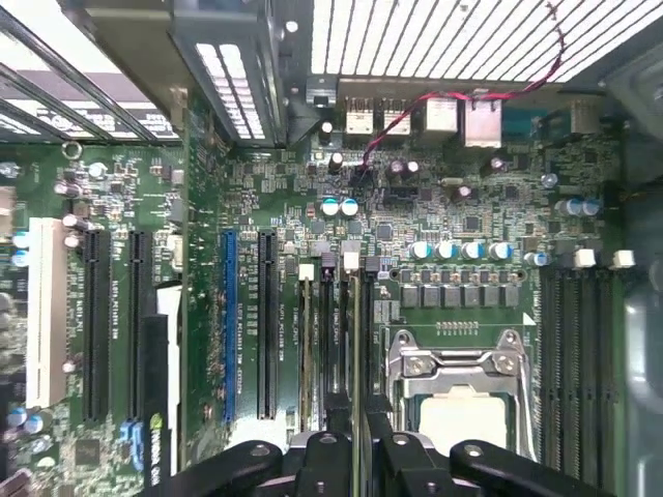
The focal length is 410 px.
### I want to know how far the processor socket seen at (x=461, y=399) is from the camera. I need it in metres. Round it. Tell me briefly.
Approximately 0.20 m.

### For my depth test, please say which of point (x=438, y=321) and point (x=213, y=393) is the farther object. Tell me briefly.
That's point (x=438, y=321).

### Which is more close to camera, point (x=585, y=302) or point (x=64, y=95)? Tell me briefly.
Pretty sure it's point (x=64, y=95).

